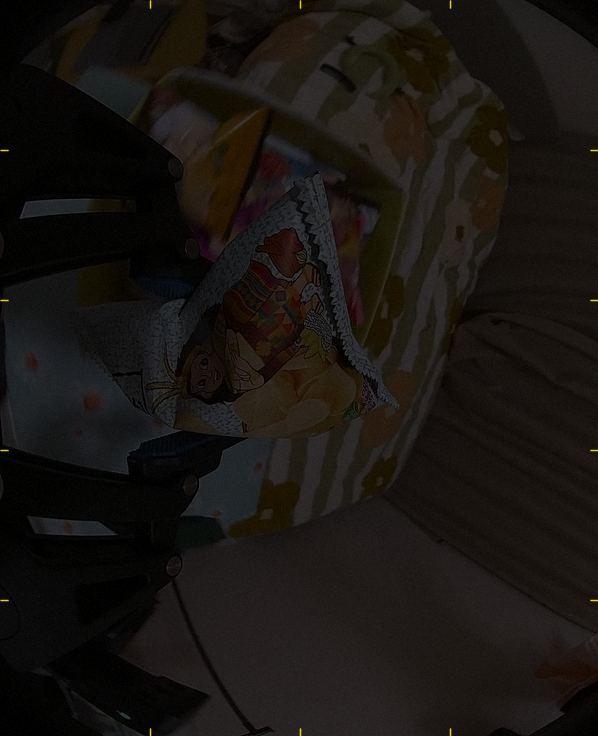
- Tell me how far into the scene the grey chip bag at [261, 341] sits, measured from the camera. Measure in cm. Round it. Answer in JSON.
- {"answer_cm": 7}
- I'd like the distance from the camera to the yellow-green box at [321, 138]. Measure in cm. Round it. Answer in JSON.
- {"answer_cm": 22}
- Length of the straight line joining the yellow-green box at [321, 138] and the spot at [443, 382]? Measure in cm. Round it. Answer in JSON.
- {"answer_cm": 127}
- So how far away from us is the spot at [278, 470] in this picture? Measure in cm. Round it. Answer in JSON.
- {"answer_cm": 79}
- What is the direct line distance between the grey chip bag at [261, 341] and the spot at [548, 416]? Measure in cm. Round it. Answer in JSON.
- {"answer_cm": 127}
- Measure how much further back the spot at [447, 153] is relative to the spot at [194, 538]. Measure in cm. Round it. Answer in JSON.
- {"answer_cm": 55}
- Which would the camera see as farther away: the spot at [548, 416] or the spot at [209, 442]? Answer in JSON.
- {"answer": "spot at [548, 416]"}
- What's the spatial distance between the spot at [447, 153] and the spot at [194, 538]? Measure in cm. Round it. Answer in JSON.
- {"answer_cm": 116}
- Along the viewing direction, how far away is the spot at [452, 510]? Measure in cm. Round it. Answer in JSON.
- {"answer_cm": 116}
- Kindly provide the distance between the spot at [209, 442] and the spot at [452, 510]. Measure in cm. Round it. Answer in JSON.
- {"answer_cm": 147}
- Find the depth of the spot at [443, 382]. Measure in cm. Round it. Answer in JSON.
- {"answer_cm": 129}
